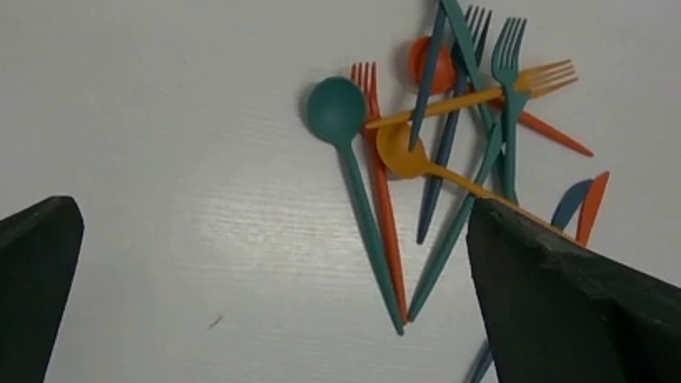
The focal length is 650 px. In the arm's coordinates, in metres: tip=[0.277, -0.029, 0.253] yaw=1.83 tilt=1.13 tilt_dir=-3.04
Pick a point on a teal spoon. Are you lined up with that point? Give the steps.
Teal spoon: at (337, 100)
Going straight down, the gripper lands at: (156, 256)
Error right in the image ≈ 0.112 m
Error up in the image ≈ 0.101 m
Image right, in the arm's axes = (cos(yaw), sin(yaw)) = (cos(1.83), sin(1.83)) = (-0.256, 0.967)
Image up, in the arm's axes = (-sin(yaw), cos(yaw)) = (-0.967, -0.256)
Move = error right * image right + error up * image up = 0.112 * (-0.256, 0.967) + 0.101 * (-0.967, -0.256) = (-0.126, 0.082) m
New position = tip + move = (0.277, -0.029) + (-0.126, 0.082) = (0.151, 0.053) m
Distance to move = sqrt((-0.126)^2 + 0.082^2) = 0.150 m
Lined up (within 0.02 m)? 0.150 >= 0.02, so no
